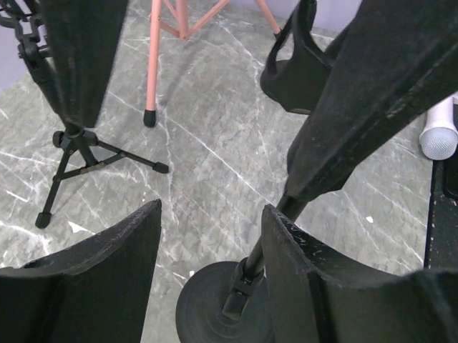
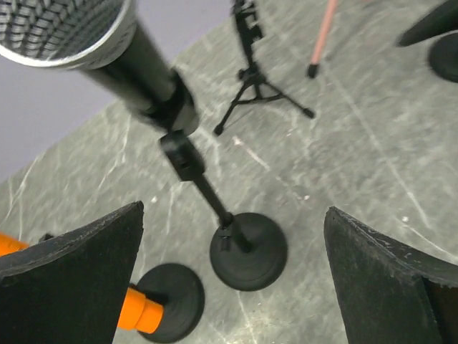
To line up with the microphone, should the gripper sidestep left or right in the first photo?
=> right
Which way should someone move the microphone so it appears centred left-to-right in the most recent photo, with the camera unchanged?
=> right
